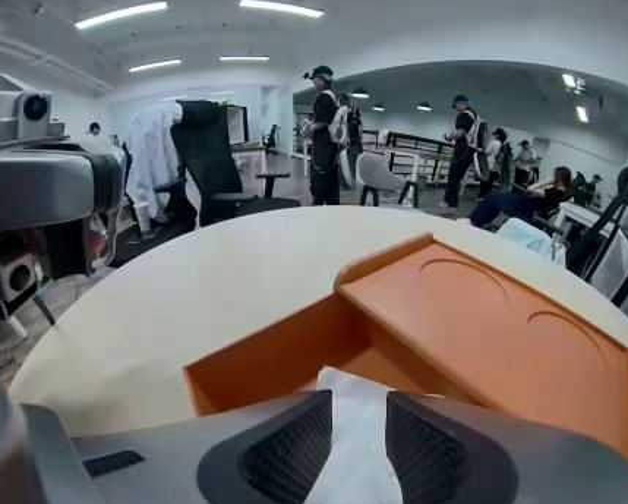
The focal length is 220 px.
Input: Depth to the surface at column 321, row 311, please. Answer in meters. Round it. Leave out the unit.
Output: 0.16
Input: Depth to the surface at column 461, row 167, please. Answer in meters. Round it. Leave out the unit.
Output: 2.74
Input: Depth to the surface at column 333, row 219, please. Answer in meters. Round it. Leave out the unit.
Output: 0.50
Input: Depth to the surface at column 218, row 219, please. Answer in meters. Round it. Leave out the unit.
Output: 1.28
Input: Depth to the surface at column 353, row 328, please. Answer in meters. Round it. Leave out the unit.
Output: 0.19
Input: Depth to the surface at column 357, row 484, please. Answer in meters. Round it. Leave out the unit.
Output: 0.09
